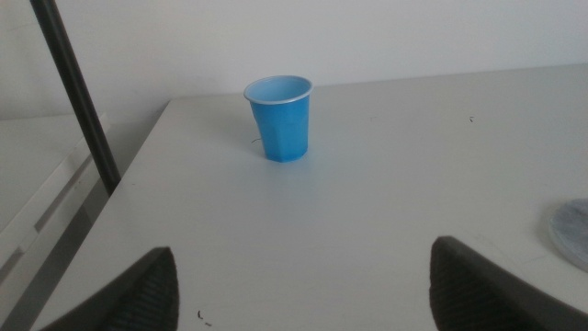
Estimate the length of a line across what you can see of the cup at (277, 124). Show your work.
Actual span: about 9.5 cm
Opposite edges: (277, 75), (277, 161)
Apparent span = 161 - 75 = 86 px
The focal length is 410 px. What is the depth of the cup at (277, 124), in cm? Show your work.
Distance = focal length * actual span / apparent span = 410 * 9.5 / 86 = 45.3 cm
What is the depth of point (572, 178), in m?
0.379
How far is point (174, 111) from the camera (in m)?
0.609
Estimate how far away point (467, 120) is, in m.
0.494
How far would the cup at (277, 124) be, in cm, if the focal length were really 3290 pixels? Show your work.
Distance = focal length * actual span / apparent span = 3290 * 9.5 / 86 = 363.4 cm
